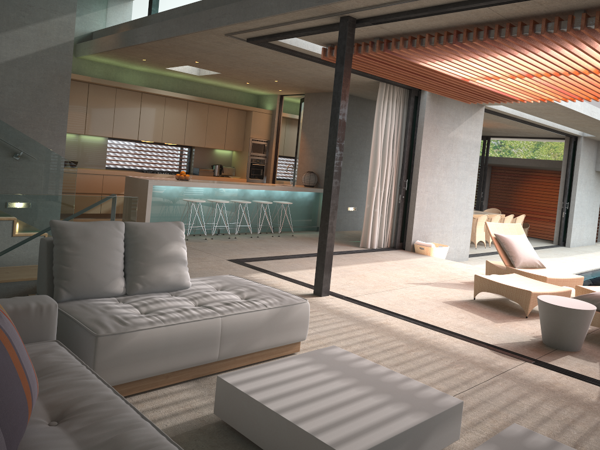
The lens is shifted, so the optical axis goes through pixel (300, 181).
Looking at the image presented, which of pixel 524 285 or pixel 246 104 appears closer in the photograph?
pixel 524 285

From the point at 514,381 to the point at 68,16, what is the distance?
22.3 feet

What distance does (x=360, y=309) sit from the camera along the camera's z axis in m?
5.11

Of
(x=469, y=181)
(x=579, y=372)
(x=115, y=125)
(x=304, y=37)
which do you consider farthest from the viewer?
(x=469, y=181)

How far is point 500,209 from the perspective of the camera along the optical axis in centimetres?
2129

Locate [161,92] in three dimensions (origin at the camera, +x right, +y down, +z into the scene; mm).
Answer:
(-2752, -1761, 10282)

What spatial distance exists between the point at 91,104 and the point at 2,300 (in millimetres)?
7716

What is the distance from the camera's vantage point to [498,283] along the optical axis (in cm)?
580

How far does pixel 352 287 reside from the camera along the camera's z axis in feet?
20.0

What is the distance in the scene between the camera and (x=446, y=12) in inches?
190

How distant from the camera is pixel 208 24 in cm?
651

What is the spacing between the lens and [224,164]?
12.2 m

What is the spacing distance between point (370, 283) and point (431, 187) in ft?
12.4

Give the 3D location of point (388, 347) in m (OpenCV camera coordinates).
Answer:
(0.69, 1.31, 4.08)

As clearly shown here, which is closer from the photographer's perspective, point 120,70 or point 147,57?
point 147,57

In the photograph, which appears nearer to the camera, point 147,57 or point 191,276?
point 191,276

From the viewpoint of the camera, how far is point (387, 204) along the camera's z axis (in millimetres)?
9414

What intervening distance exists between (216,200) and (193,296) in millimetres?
5408

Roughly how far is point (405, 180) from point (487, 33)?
4551 millimetres

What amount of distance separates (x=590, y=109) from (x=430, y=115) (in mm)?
4041

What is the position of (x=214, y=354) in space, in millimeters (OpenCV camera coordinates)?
(-525, 1067, 3188)

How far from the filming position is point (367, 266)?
756 cm

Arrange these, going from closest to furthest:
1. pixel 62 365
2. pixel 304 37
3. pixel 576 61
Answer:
pixel 62 365
pixel 576 61
pixel 304 37
